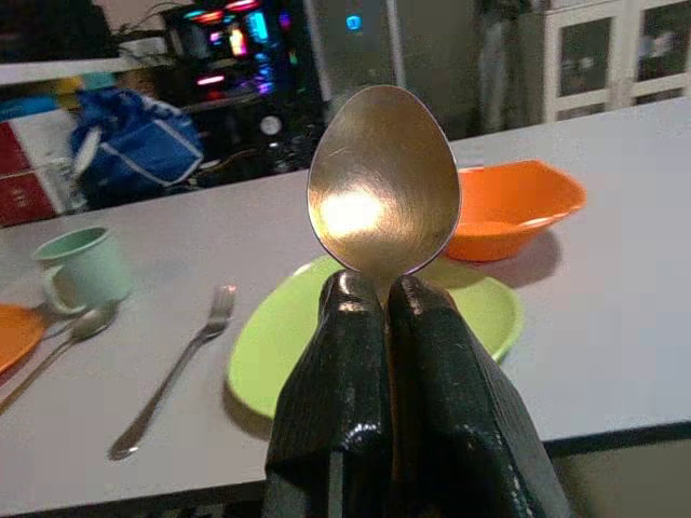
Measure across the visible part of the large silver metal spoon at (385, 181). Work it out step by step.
Actual span ≈ 4.3 cm
Opposite edges: (312, 160), (459, 203)
Span in pixels = √((459 - 312)² + (203 - 160)²) = 153 px
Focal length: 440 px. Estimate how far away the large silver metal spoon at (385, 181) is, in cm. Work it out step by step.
Depth = focal length × actual span / span in pixels = 440 × 4.3 / 153 = 12.4 cm
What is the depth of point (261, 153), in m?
1.12
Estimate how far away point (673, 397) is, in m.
0.26
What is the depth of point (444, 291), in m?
0.09
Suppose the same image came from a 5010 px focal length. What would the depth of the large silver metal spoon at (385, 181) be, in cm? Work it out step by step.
Depth = focal length × actual span / span in pixels = 5010 × 4.3 / 153 = 140.8 cm
